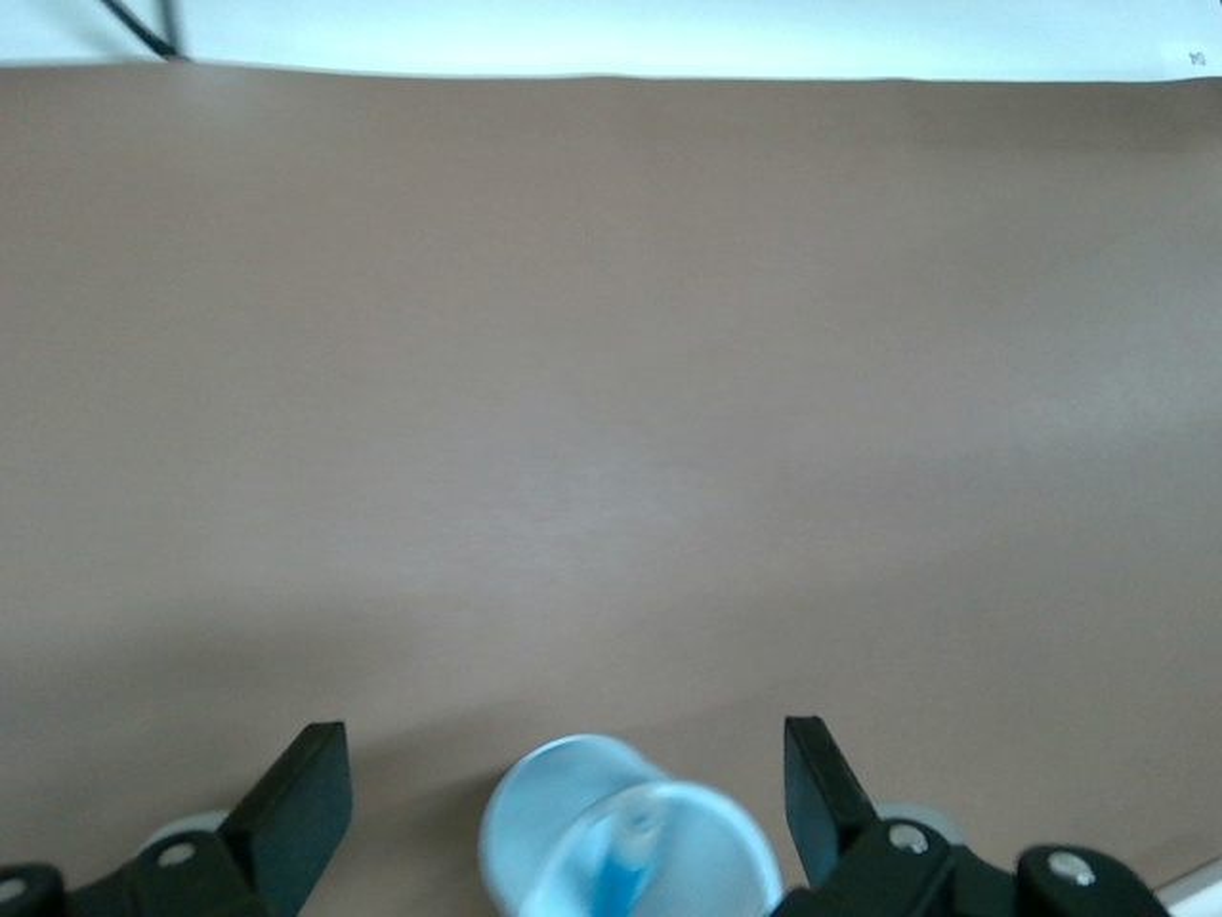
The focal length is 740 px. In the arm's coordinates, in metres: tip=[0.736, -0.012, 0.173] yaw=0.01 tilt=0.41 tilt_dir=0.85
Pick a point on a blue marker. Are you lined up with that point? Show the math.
Blue marker: pixel (625, 866)
Going straight down, the gripper lands at: (480, 667)
Error right in the picture ~ 0.038 m
Error up in the picture ~ -0.058 m
Picture right, in the arm's axes = (cos(yaw), sin(yaw)) = (cos(0.01), sin(0.01)) = (1.000, 0.010)
Picture up, in the arm's axes = (-sin(yaw), cos(yaw)) = (-0.010, 1.000)
Move = error right * picture right + error up * picture up = 0.038 * (1.000, 0.010) + (-0.058) * (-0.010, 1.000) = (0.039, -0.058) m
New position = tip + move = (0.736, -0.012) + (0.039, -0.058) = (0.775, -0.070) m
Length of the move = sqrt(0.039**2 + (-0.058)**2) = 0.070 m
Lined up (within 0.02 m)? 0.070 >= 0.02, so no
